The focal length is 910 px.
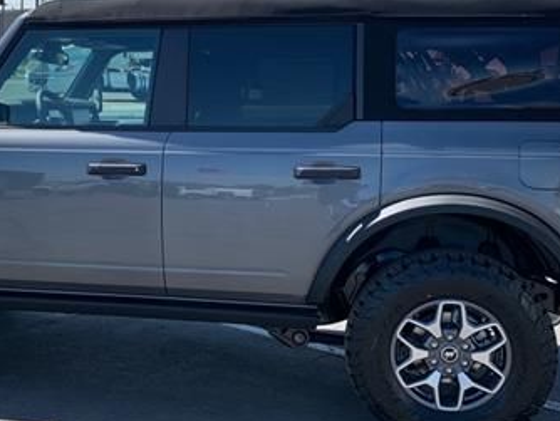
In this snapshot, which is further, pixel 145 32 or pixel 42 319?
pixel 42 319

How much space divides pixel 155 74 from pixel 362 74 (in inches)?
38.4

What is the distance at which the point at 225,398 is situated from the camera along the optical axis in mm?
4646

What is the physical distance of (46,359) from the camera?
510 centimetres

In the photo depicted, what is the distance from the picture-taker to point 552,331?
407 cm

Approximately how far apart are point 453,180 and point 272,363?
1806 mm

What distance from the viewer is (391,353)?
4.08m

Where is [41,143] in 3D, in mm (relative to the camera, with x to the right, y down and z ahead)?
(-1146, -323, 4286)

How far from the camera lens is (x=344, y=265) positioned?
4.18 metres

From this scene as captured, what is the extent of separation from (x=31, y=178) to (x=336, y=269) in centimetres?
150

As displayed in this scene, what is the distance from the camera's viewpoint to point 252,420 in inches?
172

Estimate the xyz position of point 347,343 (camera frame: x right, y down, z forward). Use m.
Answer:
(0.30, 0.59, 4.13)

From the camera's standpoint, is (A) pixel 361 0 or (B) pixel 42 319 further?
(B) pixel 42 319

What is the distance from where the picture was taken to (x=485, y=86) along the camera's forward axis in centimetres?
412

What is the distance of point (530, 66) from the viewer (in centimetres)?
411

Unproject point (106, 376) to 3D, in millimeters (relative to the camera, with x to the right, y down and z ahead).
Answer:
(-938, 900, 4863)

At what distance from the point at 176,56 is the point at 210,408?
5.67 ft

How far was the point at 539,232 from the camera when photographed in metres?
3.99

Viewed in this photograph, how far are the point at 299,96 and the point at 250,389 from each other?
1.60 meters

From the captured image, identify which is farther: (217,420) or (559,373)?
(559,373)

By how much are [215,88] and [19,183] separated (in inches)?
41.2
